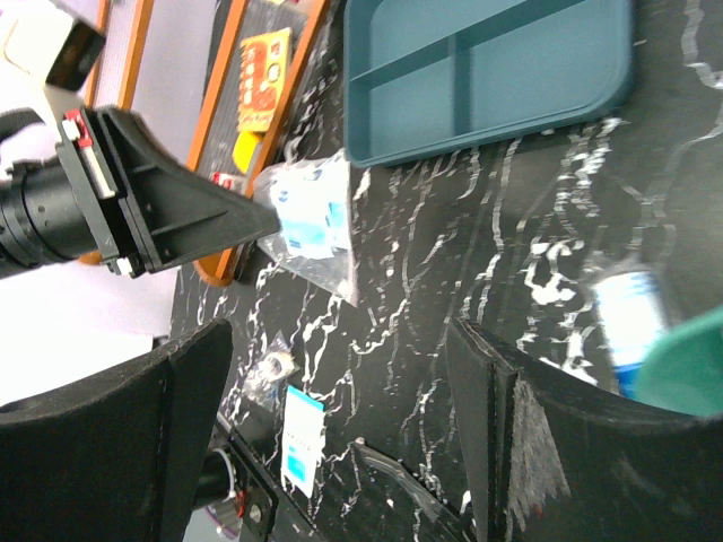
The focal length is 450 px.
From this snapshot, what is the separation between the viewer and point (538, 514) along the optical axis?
0.078m

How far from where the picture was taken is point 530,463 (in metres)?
0.080

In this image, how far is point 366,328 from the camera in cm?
39.7

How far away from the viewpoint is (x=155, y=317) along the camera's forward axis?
2.481 ft

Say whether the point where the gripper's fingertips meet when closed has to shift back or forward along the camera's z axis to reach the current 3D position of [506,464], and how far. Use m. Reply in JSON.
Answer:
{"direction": "back", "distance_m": 0.057}

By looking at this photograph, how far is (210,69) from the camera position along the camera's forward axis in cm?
62.0

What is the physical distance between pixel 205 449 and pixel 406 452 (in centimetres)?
27.3

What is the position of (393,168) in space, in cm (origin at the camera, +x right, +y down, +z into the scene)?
(2.6, -9.0, 37.4)

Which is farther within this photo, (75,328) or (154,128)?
(75,328)

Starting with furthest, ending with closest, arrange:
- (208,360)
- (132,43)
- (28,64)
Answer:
1. (132,43)
2. (28,64)
3. (208,360)

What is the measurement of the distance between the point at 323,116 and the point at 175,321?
1.497ft

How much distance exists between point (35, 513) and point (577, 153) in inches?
11.42

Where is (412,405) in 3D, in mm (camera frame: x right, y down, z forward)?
(41, 106, 359)

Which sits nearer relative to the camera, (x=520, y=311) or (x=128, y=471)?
(x=128, y=471)

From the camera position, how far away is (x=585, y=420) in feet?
0.202

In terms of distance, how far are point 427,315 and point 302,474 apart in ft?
0.790

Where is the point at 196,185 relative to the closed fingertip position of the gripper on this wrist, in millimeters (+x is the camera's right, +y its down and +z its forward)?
(-96, -73, 128)

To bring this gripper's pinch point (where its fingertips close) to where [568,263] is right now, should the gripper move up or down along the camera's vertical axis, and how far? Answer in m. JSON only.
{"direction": "up", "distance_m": 0.024}

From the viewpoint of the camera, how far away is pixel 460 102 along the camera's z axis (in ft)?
1.015

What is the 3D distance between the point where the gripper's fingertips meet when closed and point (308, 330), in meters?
0.316

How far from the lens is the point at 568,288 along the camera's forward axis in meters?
0.270

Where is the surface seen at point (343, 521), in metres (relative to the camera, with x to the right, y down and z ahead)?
(-0.018, 0.234, 0.420)

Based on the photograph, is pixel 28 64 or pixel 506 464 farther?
pixel 28 64

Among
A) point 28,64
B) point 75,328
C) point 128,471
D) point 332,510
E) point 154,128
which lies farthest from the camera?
point 75,328

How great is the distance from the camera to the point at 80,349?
704 millimetres

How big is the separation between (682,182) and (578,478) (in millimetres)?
226

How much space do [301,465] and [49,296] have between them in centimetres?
46.8
